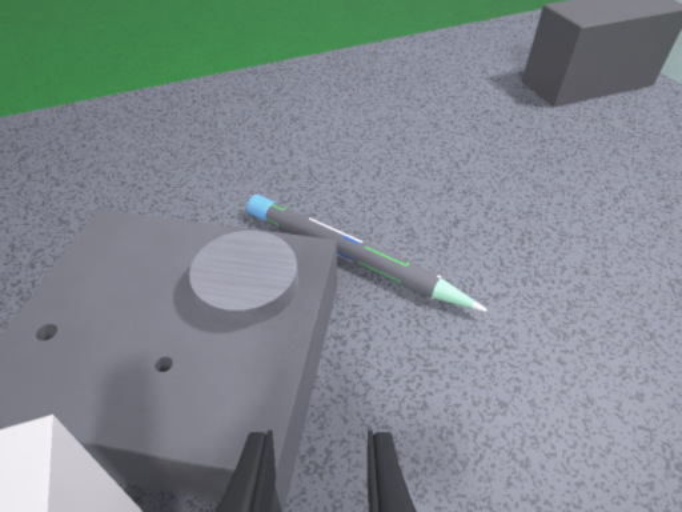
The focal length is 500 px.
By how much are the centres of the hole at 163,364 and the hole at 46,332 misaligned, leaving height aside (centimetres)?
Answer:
4.8
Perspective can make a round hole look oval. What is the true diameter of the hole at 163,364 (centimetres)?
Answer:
0.6
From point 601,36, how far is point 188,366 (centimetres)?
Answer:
32.8
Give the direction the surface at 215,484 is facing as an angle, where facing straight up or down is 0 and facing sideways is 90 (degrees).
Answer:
90
